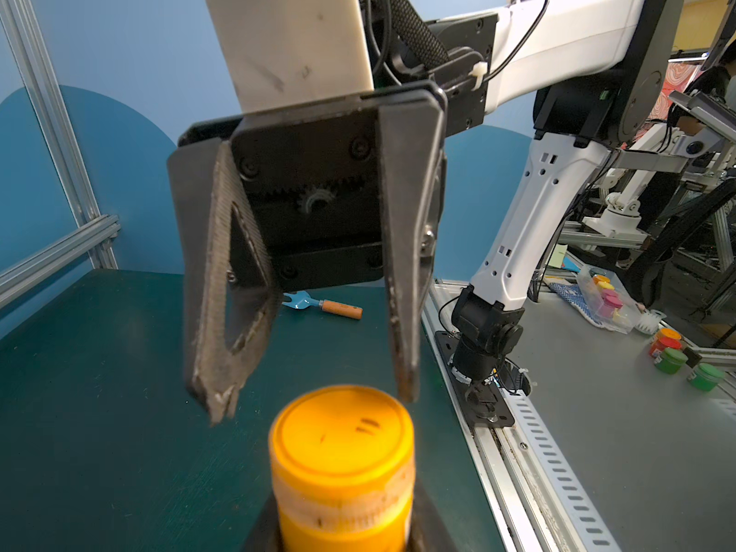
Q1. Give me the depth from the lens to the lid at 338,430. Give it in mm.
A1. 63 millimetres

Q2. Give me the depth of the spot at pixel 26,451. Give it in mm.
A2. 304 millimetres

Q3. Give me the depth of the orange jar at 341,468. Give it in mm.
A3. 56 millimetres

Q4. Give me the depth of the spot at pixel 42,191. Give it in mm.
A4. 503 millimetres

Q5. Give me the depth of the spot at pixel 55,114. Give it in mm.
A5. 515 millimetres

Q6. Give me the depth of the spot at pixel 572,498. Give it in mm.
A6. 376 millimetres

